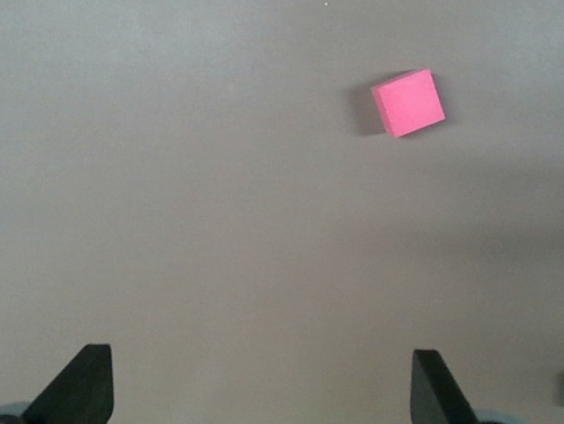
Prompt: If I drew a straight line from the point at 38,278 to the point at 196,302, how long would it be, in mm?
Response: Approx. 214 mm

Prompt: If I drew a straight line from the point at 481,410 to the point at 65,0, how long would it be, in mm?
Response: Approx. 758 mm

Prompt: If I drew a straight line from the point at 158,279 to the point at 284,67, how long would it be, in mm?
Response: Approx. 321 mm

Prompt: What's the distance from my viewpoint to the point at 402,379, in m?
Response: Approx. 0.70 m

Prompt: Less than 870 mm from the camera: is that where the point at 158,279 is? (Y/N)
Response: Y

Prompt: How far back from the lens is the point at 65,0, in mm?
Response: Approx. 601 mm

